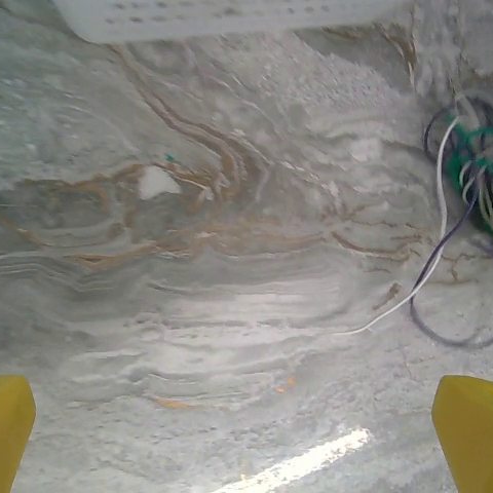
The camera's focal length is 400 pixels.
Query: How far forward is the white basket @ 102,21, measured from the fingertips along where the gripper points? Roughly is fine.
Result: approximately 0.14 m
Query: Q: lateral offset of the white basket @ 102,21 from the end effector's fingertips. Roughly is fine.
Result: 0.06 m left
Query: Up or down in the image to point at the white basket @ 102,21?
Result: up
